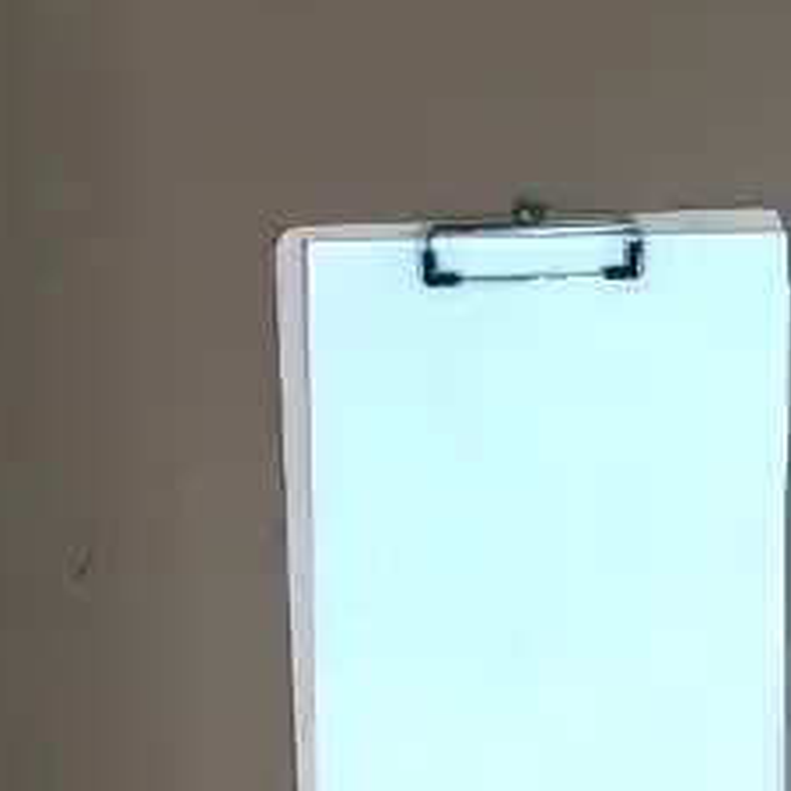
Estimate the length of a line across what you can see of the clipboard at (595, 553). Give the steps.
True size ≈ 22.2 cm
Edge pixels: (287, 565), (784, 546)
Apparent size = sqrt((784 - 287)^2 + (565 - 546)^2) = 497 px
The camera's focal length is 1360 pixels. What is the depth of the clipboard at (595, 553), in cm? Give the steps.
Distance from the camera = focal length * true size / apparent size = 1360 * 22.2 / 497 = 60.7 cm
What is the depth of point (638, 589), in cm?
60.5
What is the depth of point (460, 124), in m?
0.59
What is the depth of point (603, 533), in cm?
60.3
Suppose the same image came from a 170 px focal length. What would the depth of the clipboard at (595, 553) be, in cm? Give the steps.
Distance from the camera = focal length * true size / apparent size = 170 * 22.2 / 497 = 7.6 cm
